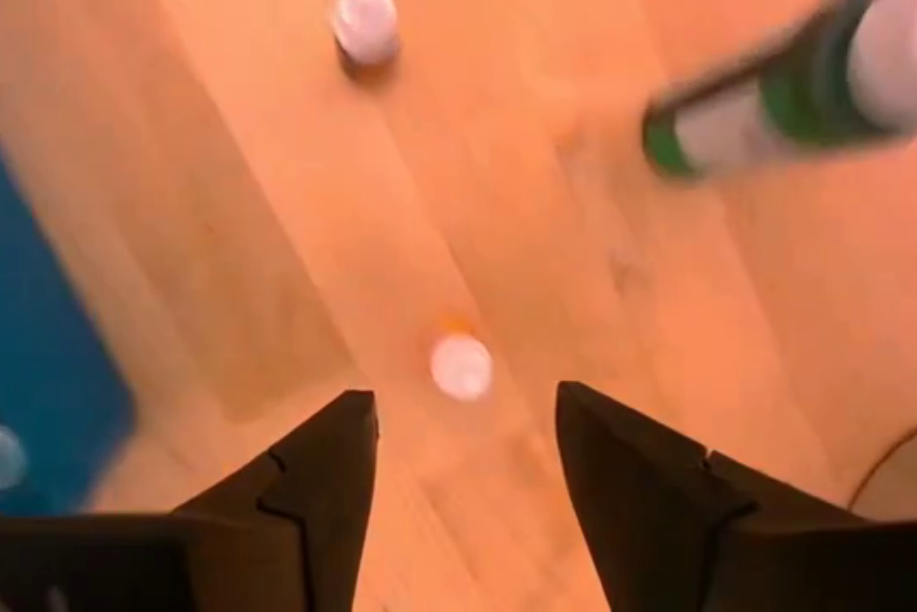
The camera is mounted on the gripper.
**Question:** Compared to the white cap at (462, 364), does the green-banded taller bottle lie to the left or the right in this wrist-camera image?
**Answer:** Right.

**Question:** Judging by the image, which way, down or up, should the green-banded taller bottle go to reach the white cap at (462, 364)?
**Answer:** Down.

**Question:** Advancing 9 cm: do the gripper fingertips pass the white cap at (462, 364)? True or false?
**Answer:** True.

**Question:** Would the fingertips stop short of being level with the green-banded taller bottle if the gripper moved 7 cm the way it points? True or false?
**Answer:** False.

